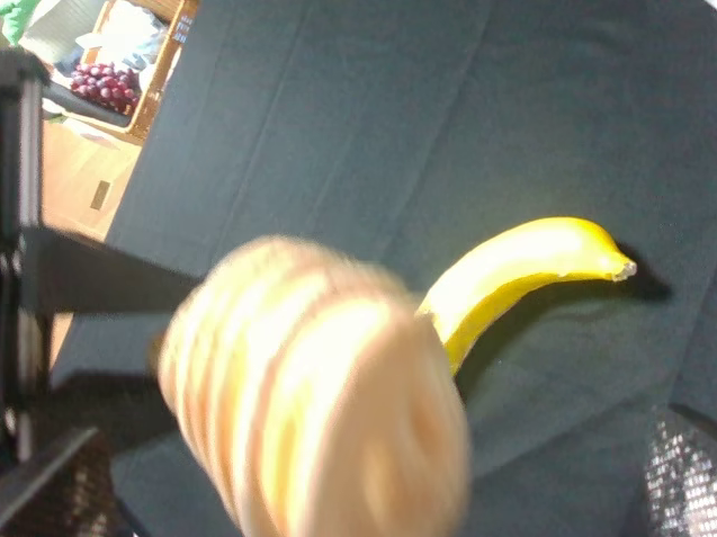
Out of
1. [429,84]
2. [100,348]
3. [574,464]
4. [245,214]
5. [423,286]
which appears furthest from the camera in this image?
[100,348]

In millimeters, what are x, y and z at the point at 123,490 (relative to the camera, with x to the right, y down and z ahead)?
(-186, 176, 549)

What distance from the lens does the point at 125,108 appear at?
1.09 m

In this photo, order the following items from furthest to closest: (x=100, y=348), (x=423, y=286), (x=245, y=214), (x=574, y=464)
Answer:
(x=100, y=348), (x=245, y=214), (x=423, y=286), (x=574, y=464)

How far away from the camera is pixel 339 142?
50.4 cm

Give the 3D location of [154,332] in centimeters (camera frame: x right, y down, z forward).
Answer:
(-17.4, 5.5, 58.9)

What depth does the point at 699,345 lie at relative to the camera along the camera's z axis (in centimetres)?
30.6

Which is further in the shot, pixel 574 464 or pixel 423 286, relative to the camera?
pixel 423 286

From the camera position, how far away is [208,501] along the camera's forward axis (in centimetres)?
48.1

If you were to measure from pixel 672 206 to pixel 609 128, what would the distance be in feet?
0.19

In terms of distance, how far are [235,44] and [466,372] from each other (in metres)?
0.41

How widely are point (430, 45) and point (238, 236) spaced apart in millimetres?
208

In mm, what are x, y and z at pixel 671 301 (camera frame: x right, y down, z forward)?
(144, 15, 319)

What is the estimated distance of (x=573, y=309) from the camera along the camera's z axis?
34.9 cm

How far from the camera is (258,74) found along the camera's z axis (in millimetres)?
601

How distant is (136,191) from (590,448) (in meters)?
0.51

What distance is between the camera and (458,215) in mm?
412

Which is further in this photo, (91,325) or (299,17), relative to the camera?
(91,325)

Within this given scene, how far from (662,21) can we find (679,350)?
0.581ft

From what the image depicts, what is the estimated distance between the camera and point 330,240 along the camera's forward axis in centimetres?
47.9

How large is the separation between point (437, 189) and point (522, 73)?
85mm

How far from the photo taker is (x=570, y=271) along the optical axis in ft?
1.06

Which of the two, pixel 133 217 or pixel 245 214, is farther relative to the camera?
pixel 133 217
